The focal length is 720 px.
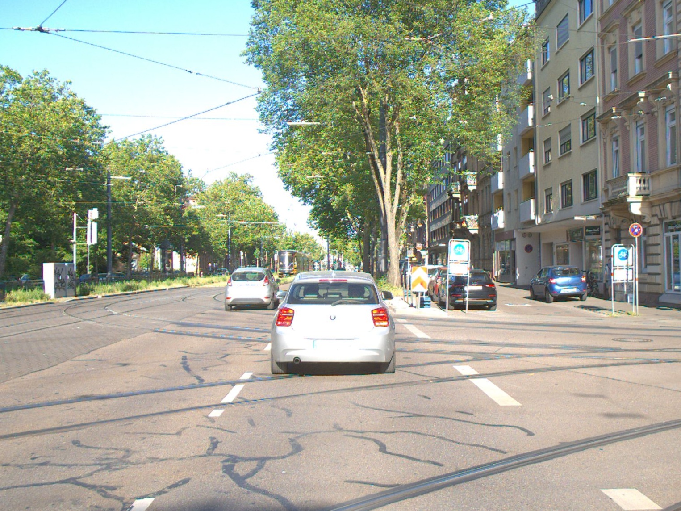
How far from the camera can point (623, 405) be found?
25.0ft

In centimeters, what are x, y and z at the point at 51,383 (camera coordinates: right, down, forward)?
(-381, 161, 967)

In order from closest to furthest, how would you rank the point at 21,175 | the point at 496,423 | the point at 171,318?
1. the point at 496,423
2. the point at 171,318
3. the point at 21,175

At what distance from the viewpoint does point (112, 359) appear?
39.9ft

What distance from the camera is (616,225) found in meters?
30.9

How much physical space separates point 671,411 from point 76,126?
181 feet

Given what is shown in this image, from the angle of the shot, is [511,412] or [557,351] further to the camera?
[557,351]

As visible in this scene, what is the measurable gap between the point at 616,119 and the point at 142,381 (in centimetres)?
2593

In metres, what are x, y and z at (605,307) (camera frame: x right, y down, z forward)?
(9.71, 1.83, 26.14)

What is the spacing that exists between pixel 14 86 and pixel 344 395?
54.9 m

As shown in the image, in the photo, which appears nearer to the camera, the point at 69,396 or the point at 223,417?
the point at 223,417

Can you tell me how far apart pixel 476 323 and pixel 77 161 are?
156 ft

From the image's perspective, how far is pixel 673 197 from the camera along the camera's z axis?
25.3m

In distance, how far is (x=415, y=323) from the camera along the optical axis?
18.8m

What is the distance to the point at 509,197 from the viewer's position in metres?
52.3

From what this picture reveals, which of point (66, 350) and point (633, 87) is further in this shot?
point (633, 87)

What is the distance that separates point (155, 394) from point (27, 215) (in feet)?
171

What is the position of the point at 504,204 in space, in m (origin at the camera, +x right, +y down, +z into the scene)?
(12.21, -3.62, 53.36)

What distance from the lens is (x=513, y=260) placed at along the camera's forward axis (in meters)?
56.2

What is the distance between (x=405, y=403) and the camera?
313 inches

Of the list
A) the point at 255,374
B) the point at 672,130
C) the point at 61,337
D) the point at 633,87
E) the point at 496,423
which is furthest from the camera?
the point at 633,87

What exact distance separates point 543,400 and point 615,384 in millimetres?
1533

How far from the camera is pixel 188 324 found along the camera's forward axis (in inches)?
739
